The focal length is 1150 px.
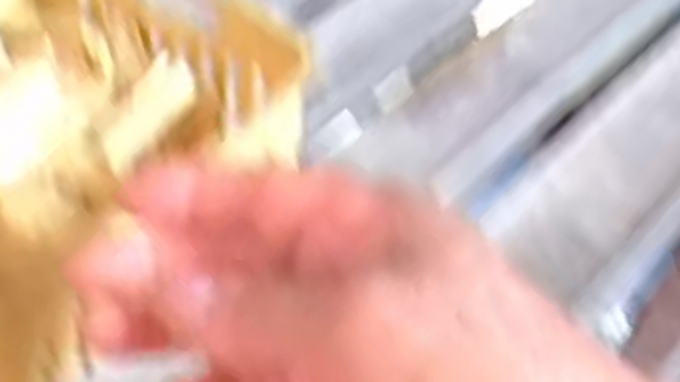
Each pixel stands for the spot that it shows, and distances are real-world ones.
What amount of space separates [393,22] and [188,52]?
14.6cm

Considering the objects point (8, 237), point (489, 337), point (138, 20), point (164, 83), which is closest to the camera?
point (489, 337)

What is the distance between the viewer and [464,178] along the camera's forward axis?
0.492 metres

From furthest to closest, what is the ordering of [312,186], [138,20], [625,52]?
[625,52], [138,20], [312,186]

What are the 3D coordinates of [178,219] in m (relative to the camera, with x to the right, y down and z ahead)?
(-0.043, 0.008, 0.304)

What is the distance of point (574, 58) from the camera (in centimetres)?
55.2

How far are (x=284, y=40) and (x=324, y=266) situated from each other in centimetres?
16.6

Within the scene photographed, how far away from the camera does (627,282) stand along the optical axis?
45.6cm

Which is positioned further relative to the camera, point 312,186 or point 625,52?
point 625,52

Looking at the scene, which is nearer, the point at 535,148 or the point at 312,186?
the point at 312,186

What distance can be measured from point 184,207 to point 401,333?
85 millimetres

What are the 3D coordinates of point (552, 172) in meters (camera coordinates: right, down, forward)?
(0.091, -0.008, 0.503)

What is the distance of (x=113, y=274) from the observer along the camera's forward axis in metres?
0.304

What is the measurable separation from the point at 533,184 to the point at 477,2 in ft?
0.457

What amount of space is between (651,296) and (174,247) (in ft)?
0.731

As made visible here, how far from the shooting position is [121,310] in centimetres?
30.1

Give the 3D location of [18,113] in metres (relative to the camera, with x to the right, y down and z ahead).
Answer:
(-0.123, -0.030, 0.431)

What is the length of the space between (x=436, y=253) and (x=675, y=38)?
1.172 ft

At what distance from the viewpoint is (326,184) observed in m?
0.286

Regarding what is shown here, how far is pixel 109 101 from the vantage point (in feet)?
1.434

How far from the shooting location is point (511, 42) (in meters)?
0.567

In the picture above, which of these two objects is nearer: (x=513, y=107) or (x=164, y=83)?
(x=164, y=83)

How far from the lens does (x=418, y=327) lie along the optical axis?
0.801 ft
